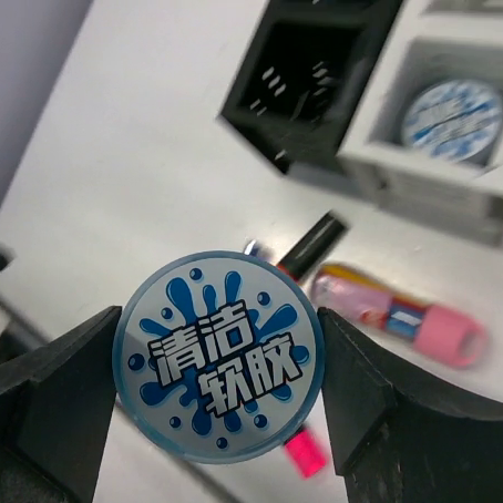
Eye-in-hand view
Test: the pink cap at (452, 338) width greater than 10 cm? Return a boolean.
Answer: False
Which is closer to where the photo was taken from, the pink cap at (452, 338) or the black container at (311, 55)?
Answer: pink cap
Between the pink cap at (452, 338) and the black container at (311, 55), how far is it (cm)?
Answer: 25.1
